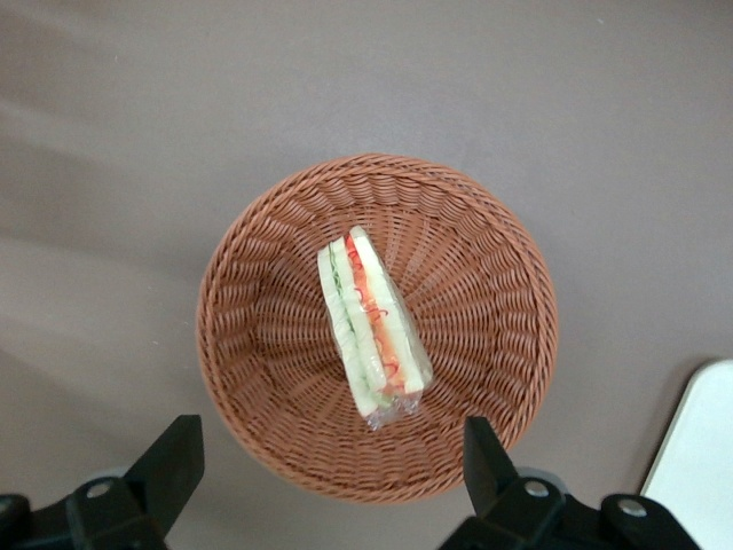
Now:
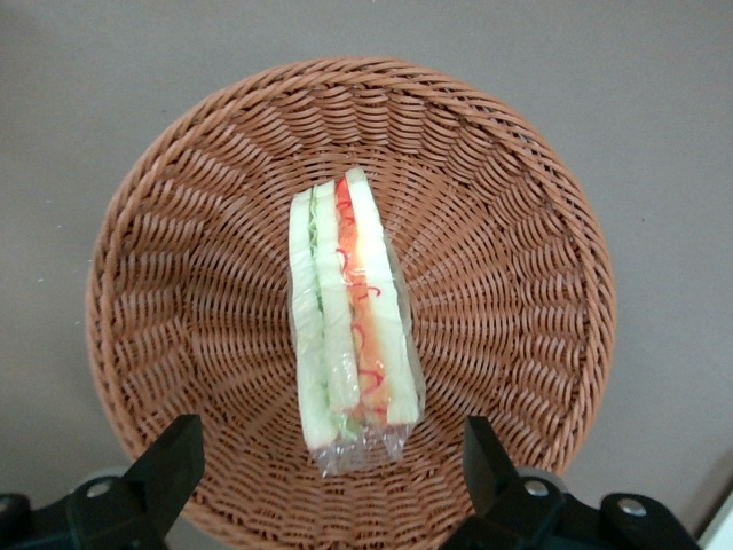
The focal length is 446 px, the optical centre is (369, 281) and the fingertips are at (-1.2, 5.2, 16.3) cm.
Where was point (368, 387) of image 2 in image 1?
[390, 374]
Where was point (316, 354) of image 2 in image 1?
[355, 360]
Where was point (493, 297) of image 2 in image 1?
[471, 293]
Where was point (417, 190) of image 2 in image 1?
[403, 229]
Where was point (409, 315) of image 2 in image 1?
[411, 320]
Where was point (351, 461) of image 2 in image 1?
[389, 418]
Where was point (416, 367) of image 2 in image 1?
[420, 353]
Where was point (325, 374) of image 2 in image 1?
[363, 371]
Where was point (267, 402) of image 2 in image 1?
[328, 396]
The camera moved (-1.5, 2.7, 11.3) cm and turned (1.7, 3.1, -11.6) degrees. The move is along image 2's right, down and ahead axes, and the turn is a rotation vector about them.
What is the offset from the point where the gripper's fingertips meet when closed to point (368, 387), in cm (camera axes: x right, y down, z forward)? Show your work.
In image 1: (390, 374)
Lens distortion: small, but the parallax is too slight for a reliable depth
Depth by eye ≈ 18.0 cm
Right of the camera = (x − centre x) × depth / focal length = (368 − 369) × 18.0 / 446 = 0.0 cm
Down from the camera = (y − centre y) × depth / focal length = (387 − 281) × 18.0 / 446 = 4.3 cm
Offset = (right, down, depth) − fingertips = (0.0, 4.3, 18.0) − (-1.2, 5.2, 16.3) = (1.2, -0.9, 1.7) cm
Is that point where the fingertips would close? no
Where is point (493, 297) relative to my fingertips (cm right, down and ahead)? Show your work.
In image 1: (471, 293)
Lens distortion: small
Corrected for the turn = (471, 293) rotated by (-1.7, -3.1, 11.6) degrees = (440, 324)
Disparity in x = 440 − 493 = -53 px
Pixels from centre = 440 − 369 = 71 px
Depth = (focal length × move right − pixels from centre × move ahead) / disparity = (446 × (-1.5) − 71 × 11.3) / (-53) = (-669 − 802.3) / (-53) = -1471.3 / (-53) = 27.8 cm
Right of the camera = (x − centre x) × depth / focal length = (493 − 369) × 27.8 / 446 = 7.7 cm
Down from the camera = (y − centre y) × depth / focal length = (297 − 281) × 27.8 / 446 = 1.0 cm
Offset = (right, down, depth) − fingertips = (7.7, 1.0, 27.8) − (-1.2, 5.2, 16.3) = (8.9, -4.2, 11.5) cm
Is that point where the fingertips would close? no
